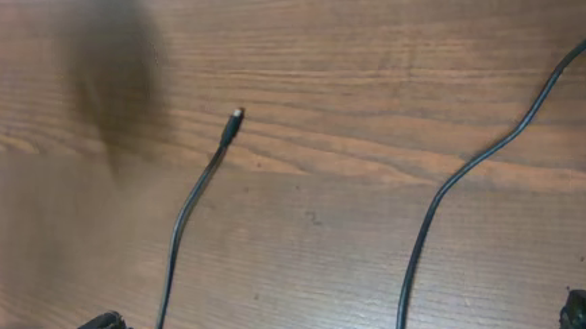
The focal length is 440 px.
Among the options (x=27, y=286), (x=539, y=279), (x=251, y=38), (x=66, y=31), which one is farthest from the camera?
(x=66, y=31)

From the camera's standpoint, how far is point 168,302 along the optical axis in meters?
0.402

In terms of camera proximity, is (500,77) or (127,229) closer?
(500,77)

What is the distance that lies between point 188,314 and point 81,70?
306 millimetres

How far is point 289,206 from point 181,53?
0.202m

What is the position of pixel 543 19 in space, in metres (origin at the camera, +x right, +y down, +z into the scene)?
(0.178, -0.103, 0.299)

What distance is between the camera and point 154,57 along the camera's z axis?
1.534 ft

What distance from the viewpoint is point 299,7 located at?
1.303 ft

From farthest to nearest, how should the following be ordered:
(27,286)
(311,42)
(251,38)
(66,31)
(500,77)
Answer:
(66,31), (27,286), (251,38), (311,42), (500,77)

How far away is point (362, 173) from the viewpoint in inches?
13.37

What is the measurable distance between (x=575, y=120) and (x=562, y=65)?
40 mm

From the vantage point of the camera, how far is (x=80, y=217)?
474mm

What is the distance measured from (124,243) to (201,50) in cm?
20.3

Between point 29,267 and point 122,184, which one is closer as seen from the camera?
point 122,184

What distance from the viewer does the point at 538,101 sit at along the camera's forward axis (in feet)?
0.926

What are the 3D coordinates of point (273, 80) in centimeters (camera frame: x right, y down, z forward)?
(-1.6, -7.5, 39.5)

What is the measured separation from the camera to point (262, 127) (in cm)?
39.0

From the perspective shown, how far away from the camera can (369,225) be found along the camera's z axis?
32.9cm

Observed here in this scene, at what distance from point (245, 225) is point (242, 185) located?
3.6 centimetres

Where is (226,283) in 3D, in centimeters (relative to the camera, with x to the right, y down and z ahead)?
(-5.6, 10.2, 37.8)

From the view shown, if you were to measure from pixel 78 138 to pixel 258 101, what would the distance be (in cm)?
22.7

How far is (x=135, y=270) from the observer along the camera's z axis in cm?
42.6

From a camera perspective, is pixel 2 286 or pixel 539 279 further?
pixel 2 286
